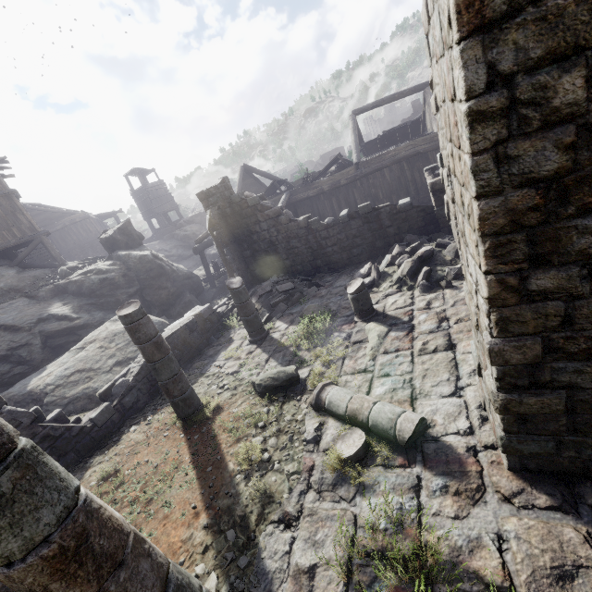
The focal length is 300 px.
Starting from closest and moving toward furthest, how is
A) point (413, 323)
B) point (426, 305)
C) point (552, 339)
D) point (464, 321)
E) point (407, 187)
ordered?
point (552, 339), point (464, 321), point (413, 323), point (426, 305), point (407, 187)

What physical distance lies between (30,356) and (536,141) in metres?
17.3

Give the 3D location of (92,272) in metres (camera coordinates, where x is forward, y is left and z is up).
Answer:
(16.42, 11.32, 1.31)

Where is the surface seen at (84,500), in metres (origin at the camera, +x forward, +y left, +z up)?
(1.89, 1.35, -1.31)

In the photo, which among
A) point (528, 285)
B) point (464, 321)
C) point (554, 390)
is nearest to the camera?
point (528, 285)

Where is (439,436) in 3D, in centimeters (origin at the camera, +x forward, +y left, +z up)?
(461, -224, -218)

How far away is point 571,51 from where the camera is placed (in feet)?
6.08

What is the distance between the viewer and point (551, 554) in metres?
3.04

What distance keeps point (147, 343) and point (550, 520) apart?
6.95m

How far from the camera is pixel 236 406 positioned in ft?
23.7

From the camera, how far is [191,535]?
454cm

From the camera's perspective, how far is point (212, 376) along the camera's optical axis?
9141 mm

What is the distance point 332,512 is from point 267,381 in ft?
10.9

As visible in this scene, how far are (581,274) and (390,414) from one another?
3211 mm

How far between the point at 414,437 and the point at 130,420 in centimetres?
748

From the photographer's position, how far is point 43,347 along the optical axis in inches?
523

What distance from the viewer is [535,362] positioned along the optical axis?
295 cm

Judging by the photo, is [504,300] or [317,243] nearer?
[504,300]

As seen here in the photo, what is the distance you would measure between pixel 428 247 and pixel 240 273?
8.36 meters

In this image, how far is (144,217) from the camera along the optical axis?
42.2m

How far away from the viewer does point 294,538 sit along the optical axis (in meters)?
4.07

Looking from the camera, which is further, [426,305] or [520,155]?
[426,305]

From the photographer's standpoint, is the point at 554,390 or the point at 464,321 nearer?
the point at 554,390
